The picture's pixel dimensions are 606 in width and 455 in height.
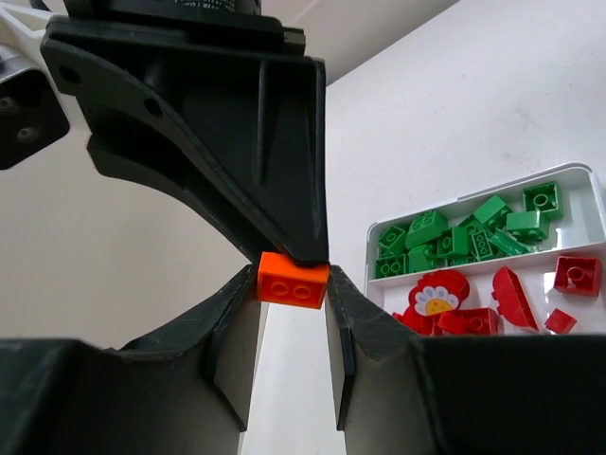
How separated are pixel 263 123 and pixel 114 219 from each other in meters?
0.483

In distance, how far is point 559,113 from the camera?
432mm

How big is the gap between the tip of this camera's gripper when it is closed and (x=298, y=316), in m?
0.475

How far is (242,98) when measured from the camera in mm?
144

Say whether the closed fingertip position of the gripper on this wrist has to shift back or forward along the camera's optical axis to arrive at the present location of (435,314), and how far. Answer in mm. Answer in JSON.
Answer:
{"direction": "forward", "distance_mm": 266}

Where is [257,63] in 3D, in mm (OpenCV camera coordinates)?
(-18, -64, 139)

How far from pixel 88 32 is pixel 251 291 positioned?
0.105 meters

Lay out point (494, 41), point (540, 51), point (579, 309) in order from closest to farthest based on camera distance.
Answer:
point (579, 309) < point (540, 51) < point (494, 41)

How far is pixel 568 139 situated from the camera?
412 millimetres

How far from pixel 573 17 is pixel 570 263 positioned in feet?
1.111

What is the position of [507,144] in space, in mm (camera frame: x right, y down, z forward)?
(256, -112, 466)

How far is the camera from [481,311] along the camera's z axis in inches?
15.16

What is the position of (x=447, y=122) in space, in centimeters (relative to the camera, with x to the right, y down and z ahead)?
(21.3, -16.5, 55.3)

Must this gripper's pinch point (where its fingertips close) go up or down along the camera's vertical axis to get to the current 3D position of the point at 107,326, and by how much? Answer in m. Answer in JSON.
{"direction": "down", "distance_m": 0.113}

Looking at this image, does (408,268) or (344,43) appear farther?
(344,43)

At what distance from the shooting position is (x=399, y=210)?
0.558 meters

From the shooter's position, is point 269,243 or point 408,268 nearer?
point 269,243

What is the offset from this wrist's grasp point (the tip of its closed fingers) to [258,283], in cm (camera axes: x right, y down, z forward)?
(-1.0, 0.1, -2.7)

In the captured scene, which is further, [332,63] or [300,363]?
[332,63]

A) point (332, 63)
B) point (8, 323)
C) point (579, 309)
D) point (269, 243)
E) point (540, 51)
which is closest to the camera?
point (269, 243)

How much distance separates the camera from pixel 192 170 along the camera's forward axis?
6.37 inches

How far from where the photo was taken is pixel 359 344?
0.034 meters

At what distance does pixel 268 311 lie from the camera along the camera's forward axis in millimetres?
95

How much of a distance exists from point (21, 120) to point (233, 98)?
108 millimetres

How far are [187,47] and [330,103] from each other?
2.409 ft

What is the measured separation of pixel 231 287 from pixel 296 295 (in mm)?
23

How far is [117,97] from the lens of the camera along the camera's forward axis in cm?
13.4
